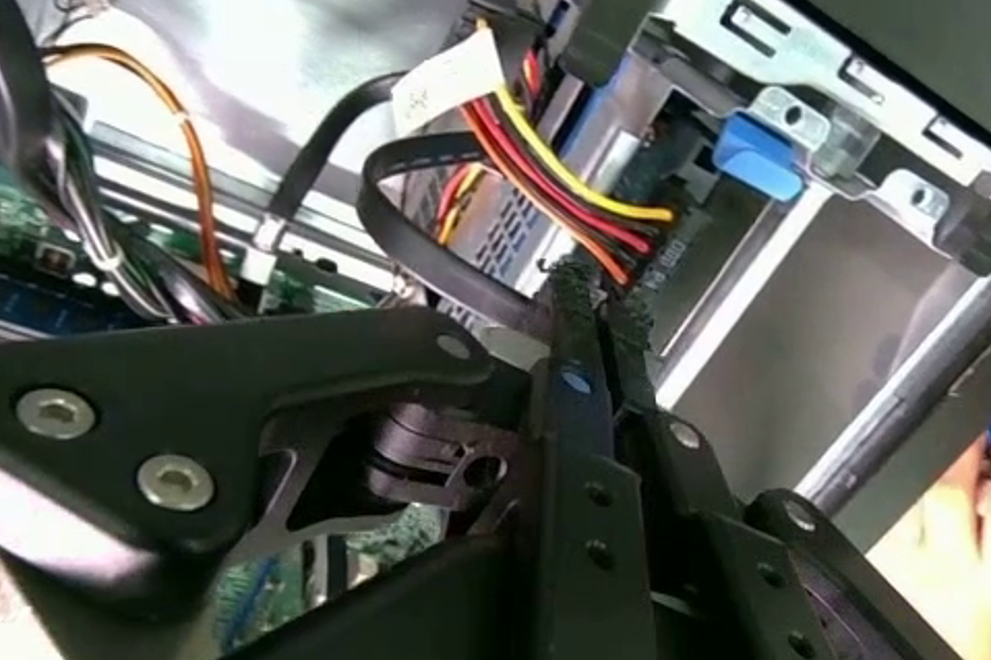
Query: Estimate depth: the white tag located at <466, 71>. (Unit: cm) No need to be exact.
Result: 16 cm
